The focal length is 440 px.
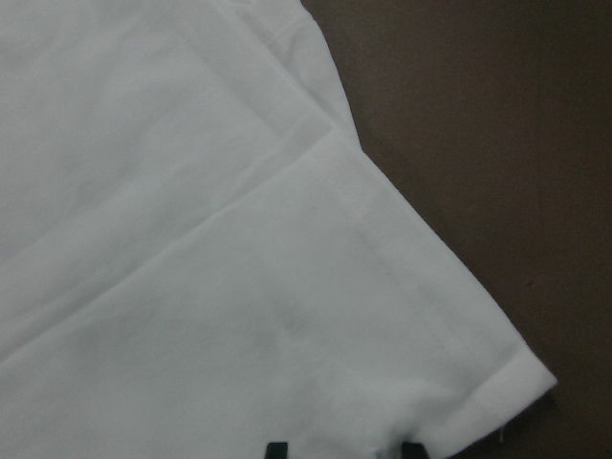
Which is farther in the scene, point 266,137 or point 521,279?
point 266,137

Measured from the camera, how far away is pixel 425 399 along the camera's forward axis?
0.510ft

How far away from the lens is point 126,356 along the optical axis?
18.1cm

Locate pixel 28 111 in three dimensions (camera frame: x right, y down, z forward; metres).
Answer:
(-0.141, -0.059, 0.223)

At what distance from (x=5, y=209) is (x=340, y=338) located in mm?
170

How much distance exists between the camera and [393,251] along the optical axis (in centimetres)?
17.2

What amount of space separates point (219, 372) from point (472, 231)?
112 millimetres

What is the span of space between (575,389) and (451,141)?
0.331ft

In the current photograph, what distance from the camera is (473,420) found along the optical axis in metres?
0.15

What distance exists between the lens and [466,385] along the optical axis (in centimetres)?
15.4

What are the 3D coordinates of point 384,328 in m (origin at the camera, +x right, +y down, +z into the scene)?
(0.029, 0.037, 0.165)

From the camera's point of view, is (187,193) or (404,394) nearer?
(404,394)

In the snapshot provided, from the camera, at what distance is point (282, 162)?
0.624 feet

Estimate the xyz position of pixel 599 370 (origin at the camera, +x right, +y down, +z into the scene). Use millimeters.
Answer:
(99, 49, 150)

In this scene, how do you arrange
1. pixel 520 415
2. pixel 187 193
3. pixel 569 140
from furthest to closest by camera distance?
pixel 187 193
pixel 569 140
pixel 520 415

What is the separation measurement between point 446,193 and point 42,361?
182 mm

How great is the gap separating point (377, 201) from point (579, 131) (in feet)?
0.27

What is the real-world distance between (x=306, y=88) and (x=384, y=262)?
0.280ft

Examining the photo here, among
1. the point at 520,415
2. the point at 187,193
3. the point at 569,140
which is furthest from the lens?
the point at 187,193

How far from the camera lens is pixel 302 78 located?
0.20 meters

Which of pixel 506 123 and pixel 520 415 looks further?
pixel 506 123

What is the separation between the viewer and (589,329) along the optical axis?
154mm

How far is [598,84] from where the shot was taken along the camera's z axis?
0.17m
